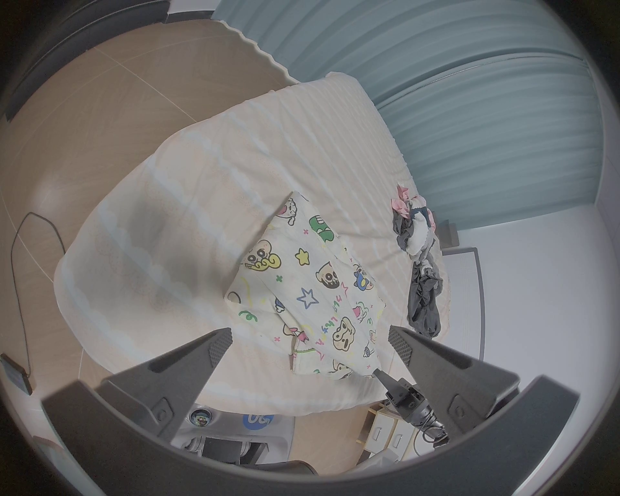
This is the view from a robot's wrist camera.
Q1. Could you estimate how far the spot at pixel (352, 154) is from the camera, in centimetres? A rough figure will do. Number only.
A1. 46

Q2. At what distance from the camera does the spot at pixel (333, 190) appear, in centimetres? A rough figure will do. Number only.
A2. 36

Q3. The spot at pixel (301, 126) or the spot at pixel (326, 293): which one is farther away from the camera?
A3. spot at pixel (301, 126)

